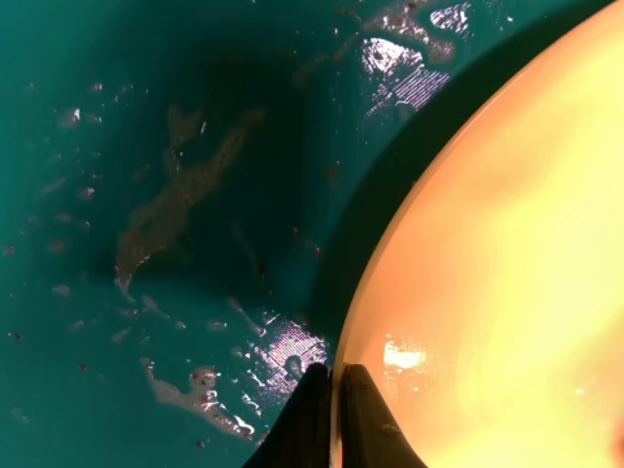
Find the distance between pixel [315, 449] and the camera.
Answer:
6.1 cm.
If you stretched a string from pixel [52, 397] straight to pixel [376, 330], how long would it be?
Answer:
8.4 cm.
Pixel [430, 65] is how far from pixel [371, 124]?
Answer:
1.8 cm.
